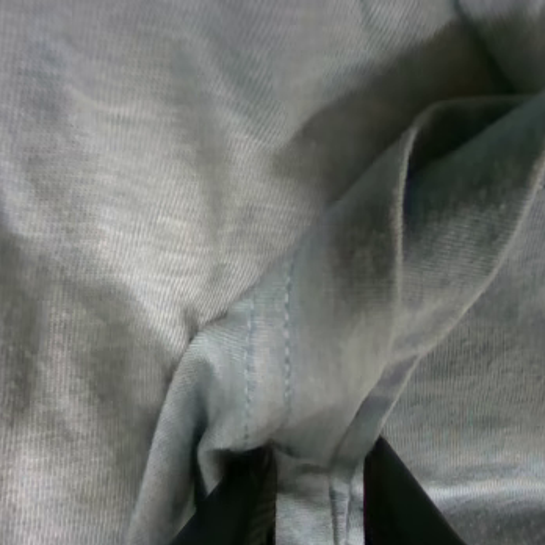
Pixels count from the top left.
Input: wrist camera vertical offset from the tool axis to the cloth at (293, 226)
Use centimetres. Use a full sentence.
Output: In the end effector frame, the vertical misalignment between the approach axis and the cloth at (293, 226) is 4.6 cm up.
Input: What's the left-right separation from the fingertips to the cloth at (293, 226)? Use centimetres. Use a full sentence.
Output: The TCP must translate sideways to align with the cloth at (293, 226), by 0.4 cm to the left.
